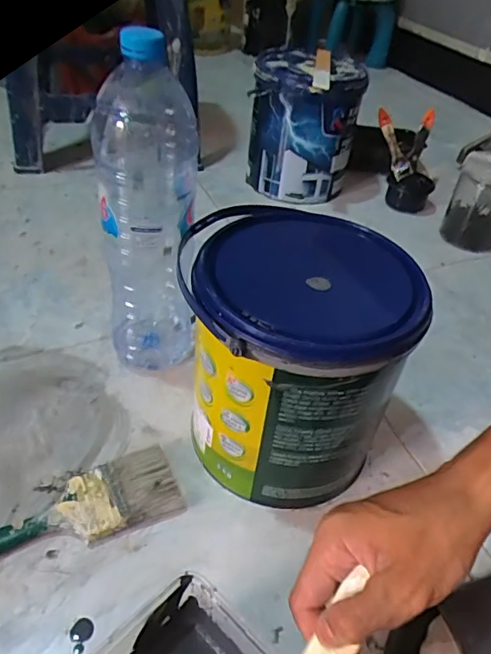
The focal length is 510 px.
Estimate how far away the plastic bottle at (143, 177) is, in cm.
48.4
